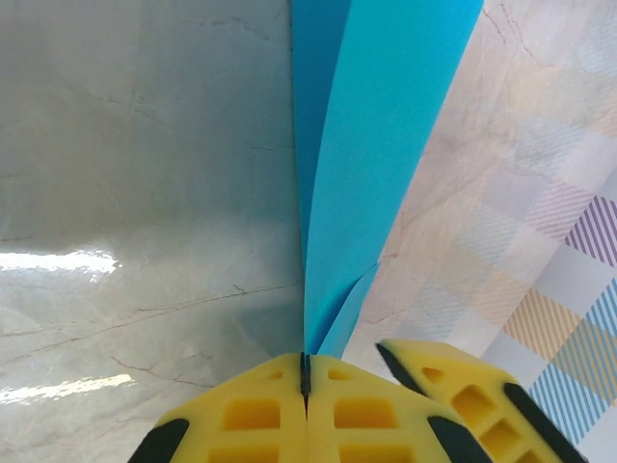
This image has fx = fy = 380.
pixel <443, 271> z-depth: 267 mm
nearer the camera, pixel <572, 249> or pixel <339, 118>: Pixel <339, 118>
distance to pixel <460, 184> minus distance to pixel <267, 415>: 140 mm
depth of pixel <148, 331>: 115 mm
